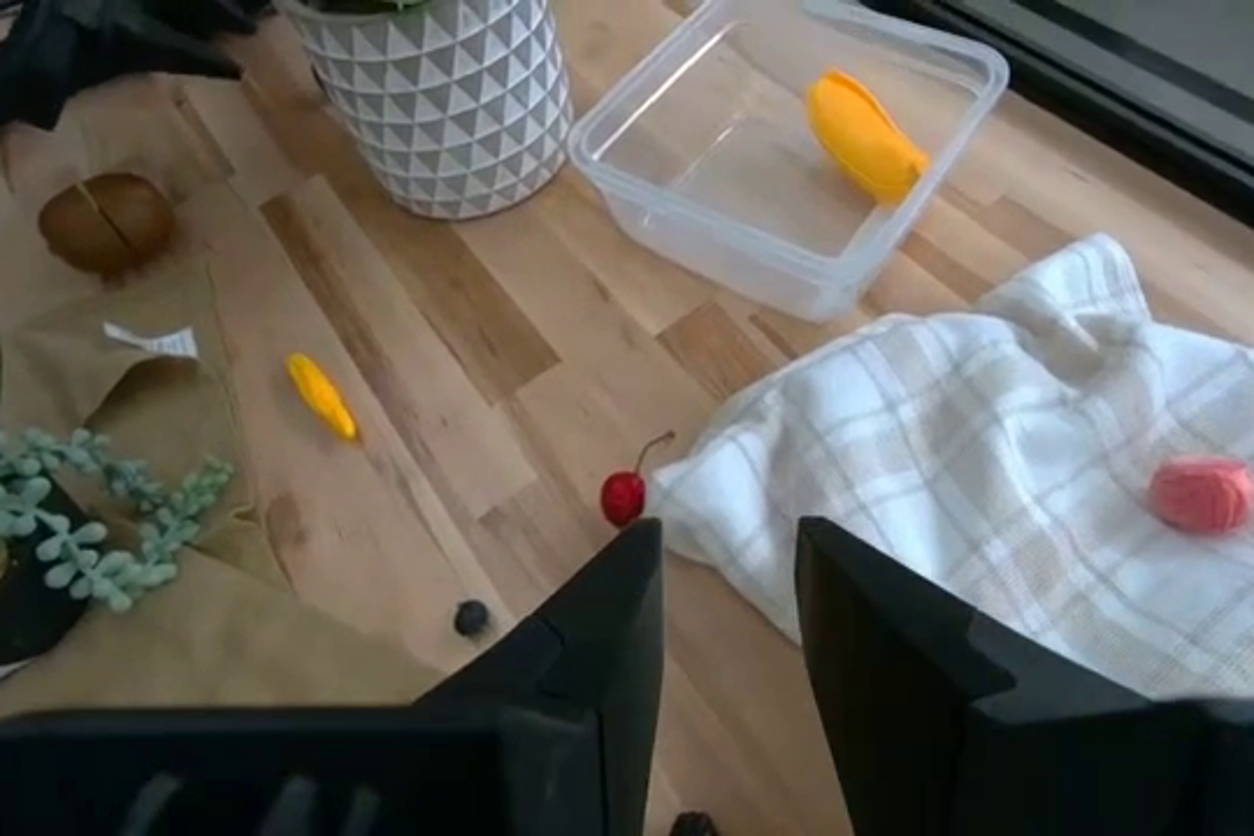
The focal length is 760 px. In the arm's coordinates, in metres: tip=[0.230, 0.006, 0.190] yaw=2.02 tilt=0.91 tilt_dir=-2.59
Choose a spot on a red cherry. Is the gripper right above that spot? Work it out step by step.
Red cherry: at (623, 493)
Going straight down, the gripper lands at: (772, 751)
Gap right in the image ≈ -0.056 m
Gap up in the image ≈ 0.100 m
Image right, in the arm's axes = (cos(yaw), sin(yaw)) = (cos(2.02), sin(2.02)) = (-0.434, 0.901)
Image up, in the arm's axes = (-sin(yaw), cos(yaw)) = (-0.901, -0.434)
Move = gap right · image right + gap up · image up = -0.056 · (-0.434, 0.901) + 0.100 · (-0.901, -0.434) = (-0.066, -0.094) m
Target = tip + move = (0.230, 0.006) + (-0.066, -0.094) = (0.164, -0.088) m
Distance to move = √((-0.066)² + (-0.094)²) = 0.115 m
Lined up (within 0.02 m)? 0.115 ≥ 0.02, so no
